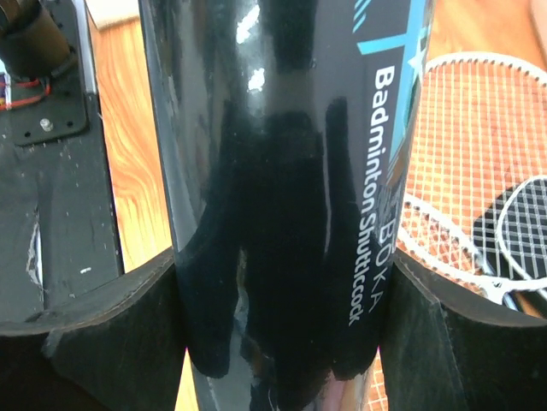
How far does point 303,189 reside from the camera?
7.7 cm

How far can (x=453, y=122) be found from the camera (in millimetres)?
362

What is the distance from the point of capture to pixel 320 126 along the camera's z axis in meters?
0.071

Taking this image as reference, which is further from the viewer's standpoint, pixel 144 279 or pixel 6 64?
pixel 6 64

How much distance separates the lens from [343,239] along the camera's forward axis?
8.5 cm

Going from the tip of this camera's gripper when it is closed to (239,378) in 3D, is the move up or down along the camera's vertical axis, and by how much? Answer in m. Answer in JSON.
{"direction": "down", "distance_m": 0.032}

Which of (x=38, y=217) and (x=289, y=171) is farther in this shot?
(x=38, y=217)

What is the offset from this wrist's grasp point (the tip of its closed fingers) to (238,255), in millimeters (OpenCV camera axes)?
(-6, -6, -64)

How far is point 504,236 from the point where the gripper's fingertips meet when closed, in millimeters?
241

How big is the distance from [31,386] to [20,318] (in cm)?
29.4

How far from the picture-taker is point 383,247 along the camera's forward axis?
3.73 inches

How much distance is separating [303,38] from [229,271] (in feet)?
0.177

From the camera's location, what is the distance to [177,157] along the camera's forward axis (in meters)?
0.085

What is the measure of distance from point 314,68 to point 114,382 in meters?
0.077

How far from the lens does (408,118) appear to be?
83 mm

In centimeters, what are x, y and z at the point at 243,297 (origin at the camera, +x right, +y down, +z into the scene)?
(-0.7, 2.3, 9.1)

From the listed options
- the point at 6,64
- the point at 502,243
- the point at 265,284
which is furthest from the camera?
the point at 6,64

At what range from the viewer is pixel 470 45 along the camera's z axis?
0.405m

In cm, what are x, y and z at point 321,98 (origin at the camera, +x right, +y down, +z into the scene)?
(0.9, -2.0, 6.9)

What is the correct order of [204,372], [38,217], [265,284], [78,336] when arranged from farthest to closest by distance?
[38,217]
[204,372]
[265,284]
[78,336]

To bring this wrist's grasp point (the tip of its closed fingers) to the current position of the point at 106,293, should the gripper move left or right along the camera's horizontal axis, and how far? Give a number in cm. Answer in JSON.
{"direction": "left", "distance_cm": 4.0}

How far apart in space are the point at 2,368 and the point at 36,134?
1.234 ft

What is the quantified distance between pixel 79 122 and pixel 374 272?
361mm

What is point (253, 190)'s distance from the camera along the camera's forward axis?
78mm

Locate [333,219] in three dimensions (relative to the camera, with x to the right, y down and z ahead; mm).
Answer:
(14, 3, 82)

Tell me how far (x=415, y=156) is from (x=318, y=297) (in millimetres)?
296

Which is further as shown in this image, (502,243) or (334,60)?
(502,243)
